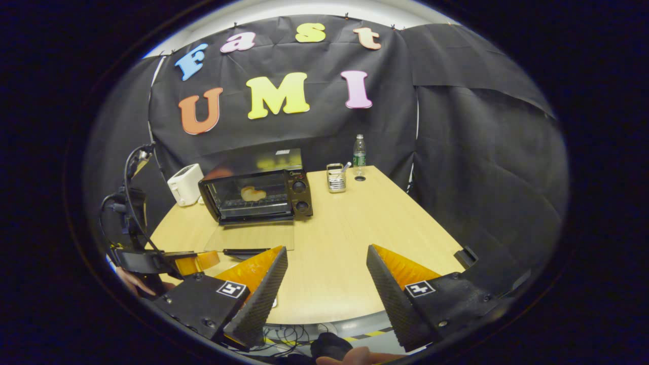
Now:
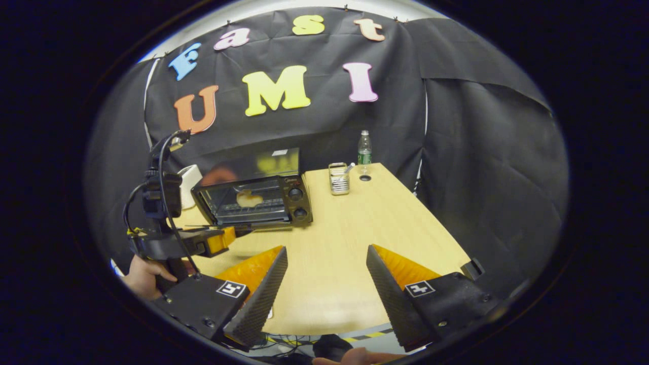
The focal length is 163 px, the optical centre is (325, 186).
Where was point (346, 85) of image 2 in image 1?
[343, 92]
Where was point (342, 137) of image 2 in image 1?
[338, 141]
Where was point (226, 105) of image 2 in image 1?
[230, 108]
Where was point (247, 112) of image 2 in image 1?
[250, 115]
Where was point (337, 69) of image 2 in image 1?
[335, 76]
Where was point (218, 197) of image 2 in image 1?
[223, 191]
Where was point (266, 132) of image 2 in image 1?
[267, 134]
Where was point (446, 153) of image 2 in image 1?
[437, 156]
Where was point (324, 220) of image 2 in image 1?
[323, 216]
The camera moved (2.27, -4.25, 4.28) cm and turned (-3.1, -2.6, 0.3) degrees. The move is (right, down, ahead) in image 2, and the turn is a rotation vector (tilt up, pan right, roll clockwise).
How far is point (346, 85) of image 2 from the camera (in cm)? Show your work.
Same point in image 1: (343, 92)
Lens distortion: too large to triangulate
Depth ≈ 71.1 cm
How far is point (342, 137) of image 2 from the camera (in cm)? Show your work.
Same point in image 1: (338, 141)
Lens distortion: too large to triangulate
Depth ≈ 85.9 cm
